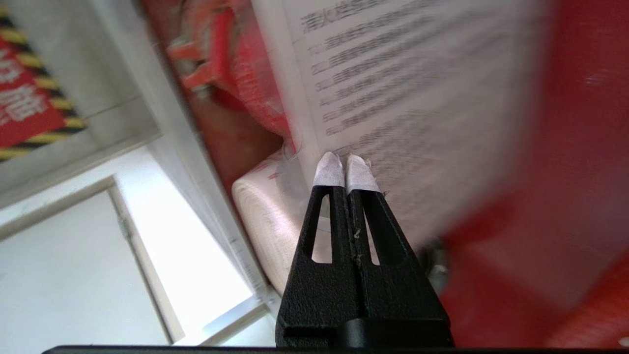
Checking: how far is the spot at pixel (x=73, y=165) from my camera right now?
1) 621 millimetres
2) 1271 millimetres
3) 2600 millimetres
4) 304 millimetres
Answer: 2
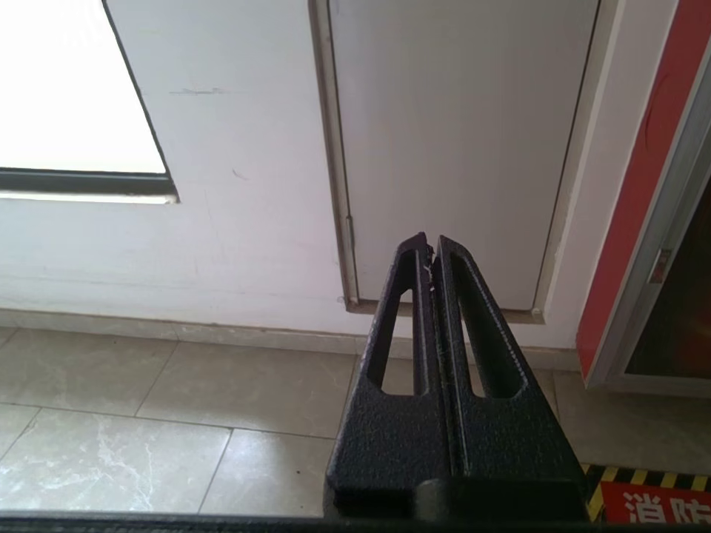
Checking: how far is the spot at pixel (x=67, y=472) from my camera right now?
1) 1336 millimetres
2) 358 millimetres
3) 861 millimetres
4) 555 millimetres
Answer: 1
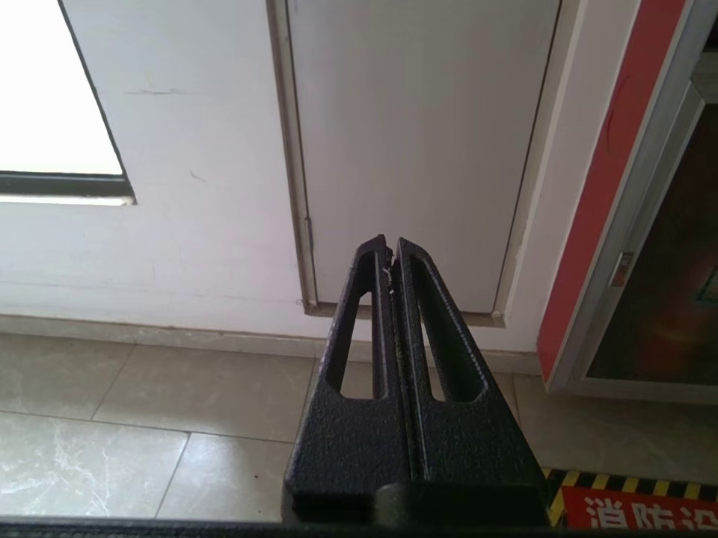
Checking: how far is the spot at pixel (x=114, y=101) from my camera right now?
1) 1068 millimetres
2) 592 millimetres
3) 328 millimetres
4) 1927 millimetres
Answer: 1
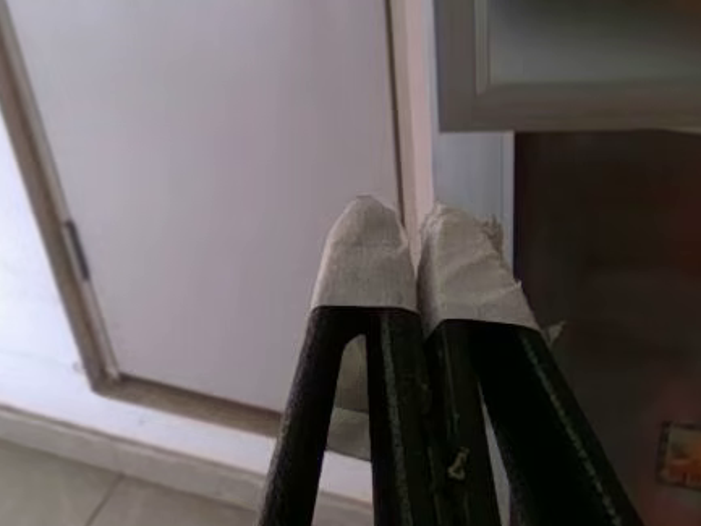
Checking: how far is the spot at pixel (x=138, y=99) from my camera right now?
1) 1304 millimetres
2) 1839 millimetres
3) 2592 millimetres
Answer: 1
